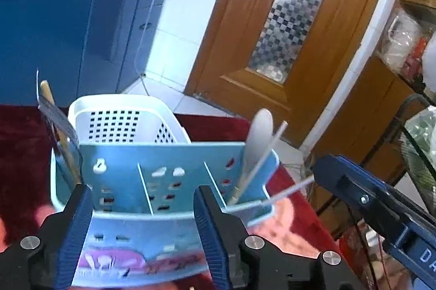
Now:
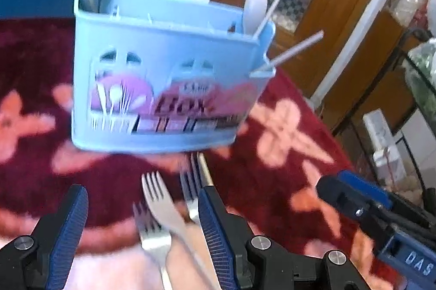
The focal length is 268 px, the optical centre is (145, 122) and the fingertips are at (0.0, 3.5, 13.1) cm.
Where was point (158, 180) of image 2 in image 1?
out of view
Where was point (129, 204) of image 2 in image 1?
out of view
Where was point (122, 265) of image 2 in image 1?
out of view
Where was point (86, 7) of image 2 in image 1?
[65, 173]
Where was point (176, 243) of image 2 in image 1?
out of view
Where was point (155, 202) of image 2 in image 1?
out of view
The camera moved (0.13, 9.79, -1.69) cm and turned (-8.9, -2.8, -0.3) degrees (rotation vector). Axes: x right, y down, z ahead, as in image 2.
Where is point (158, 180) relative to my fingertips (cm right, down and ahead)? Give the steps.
In image 1: out of view, so can't triangulate
Estimated depth ≈ 23.4 cm
Right of the camera ≈ 1.2 cm
Down from the camera ≈ 5.2 cm
Offset = (right, down, depth) − fingertips = (1.2, 5.2, 23.4) − (0.0, 3.5, 13.1) = (1.2, 1.7, 10.3) cm
Would closing now pinch that exact spot? no
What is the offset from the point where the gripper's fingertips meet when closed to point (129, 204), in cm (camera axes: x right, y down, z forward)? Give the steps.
In image 1: out of view, so can't triangulate
Estimated depth ≈ 22.2 cm
Right of the camera ≈ -1.3 cm
Down from the camera ≈ 7.1 cm
Offset = (right, down, depth) − fingertips = (-1.3, 7.1, 22.2) − (0.0, 3.5, 13.1) = (-1.3, 3.6, 9.1) cm
Would closing now pinch that exact spot? no
